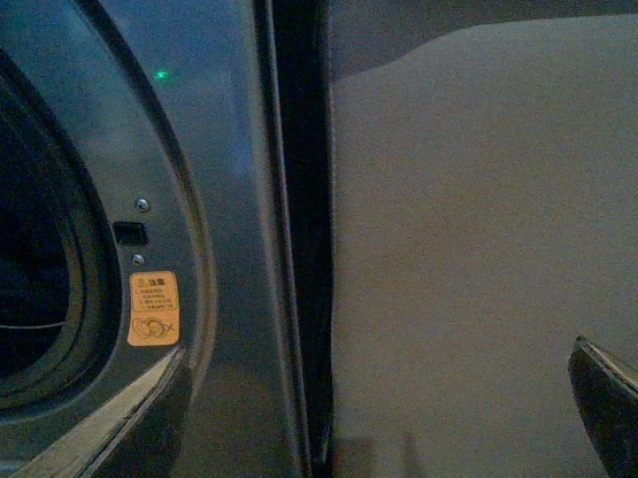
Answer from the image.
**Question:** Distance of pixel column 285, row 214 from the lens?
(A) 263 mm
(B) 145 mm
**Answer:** (A)

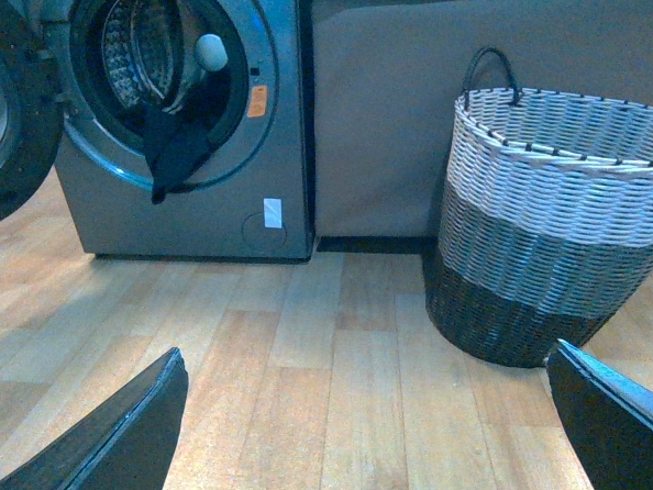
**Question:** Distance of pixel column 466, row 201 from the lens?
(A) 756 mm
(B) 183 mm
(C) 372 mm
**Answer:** (A)

